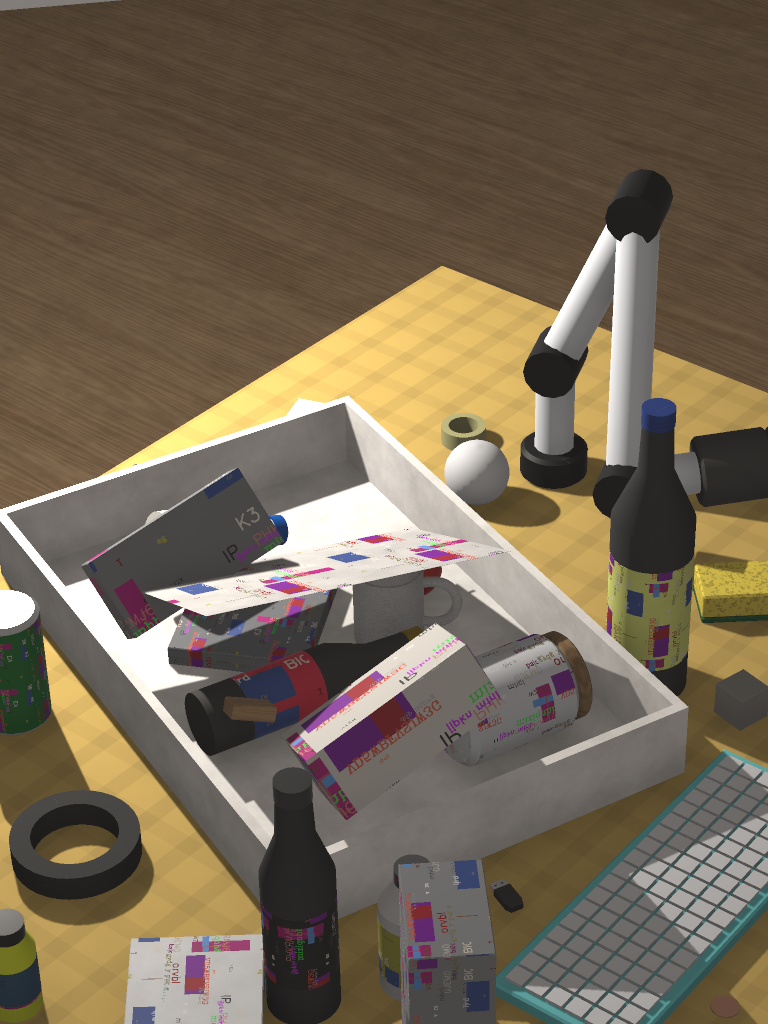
How far does the keyboard at (655, 909) sit from the ball at (477, 472)? Report lengths in metres. Roughly is fine. Answer in a sentence.
My estimate is 0.6 m.

How far is pixel (474, 856) to pixel (189, 412)? Report lengths in metres. Roughly is fine. Tell me briefly.
roughly 2.0 m

Can you tell how far the keyboard at (655, 909) is from the camera? Report lengths in metres. Roughly is fine. Tell me briefly.
Around 2.1 m.

Going by depth from the camera, is the ball at (477, 472) the nearer one relative to pixel (189, 412)? Write 1 for yes and 0 for no.
1

How far is it from pixel (333, 112) over to pixel (754, 820)? Report lengths in metres. Roughly is fine. Answer in a sentence.
The distance is about 3.0 m.

